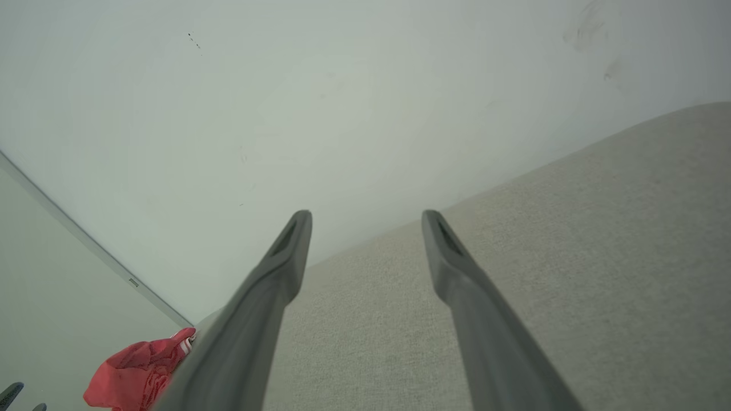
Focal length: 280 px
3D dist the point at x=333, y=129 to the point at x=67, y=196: 91.8 centimetres
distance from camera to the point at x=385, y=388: 24.8 centimetres
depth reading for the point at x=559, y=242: 27.2 centimetres
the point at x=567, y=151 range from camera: 55.8 centimetres
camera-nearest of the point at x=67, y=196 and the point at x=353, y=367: the point at x=353, y=367
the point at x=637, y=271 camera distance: 20.9 centimetres
